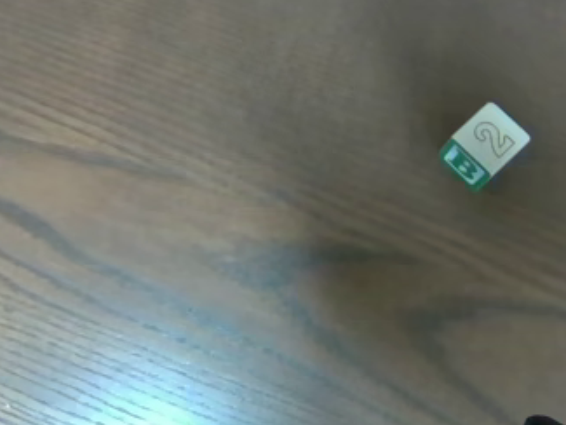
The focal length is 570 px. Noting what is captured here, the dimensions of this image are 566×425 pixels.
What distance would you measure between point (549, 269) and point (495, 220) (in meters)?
0.039

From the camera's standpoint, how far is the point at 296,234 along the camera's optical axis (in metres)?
0.325

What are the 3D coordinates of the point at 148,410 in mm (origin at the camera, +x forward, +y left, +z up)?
(301, 74, -109)

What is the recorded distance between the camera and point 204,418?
0.986 ft

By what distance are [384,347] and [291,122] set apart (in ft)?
0.458

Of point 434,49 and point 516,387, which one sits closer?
point 516,387

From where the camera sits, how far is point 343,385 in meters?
0.305

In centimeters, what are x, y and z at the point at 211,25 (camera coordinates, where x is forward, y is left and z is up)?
(35.5, 4.5, 11.6)

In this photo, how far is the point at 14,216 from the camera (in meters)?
0.326

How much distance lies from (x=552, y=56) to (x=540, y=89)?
0.074ft

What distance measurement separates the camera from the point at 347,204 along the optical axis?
1.078ft

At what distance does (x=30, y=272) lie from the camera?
31.8cm

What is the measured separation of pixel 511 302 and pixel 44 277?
10.38 inches

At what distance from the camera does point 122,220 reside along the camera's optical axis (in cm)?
32.6

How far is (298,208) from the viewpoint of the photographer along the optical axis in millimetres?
328

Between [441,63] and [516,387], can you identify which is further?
[441,63]

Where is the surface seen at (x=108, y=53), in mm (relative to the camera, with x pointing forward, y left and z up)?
(350, 109, 99)

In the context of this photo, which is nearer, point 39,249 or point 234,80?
point 39,249

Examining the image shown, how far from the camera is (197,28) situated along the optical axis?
1.162ft

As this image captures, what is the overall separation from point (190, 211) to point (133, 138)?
5.8 cm

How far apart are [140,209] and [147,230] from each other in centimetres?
1.3
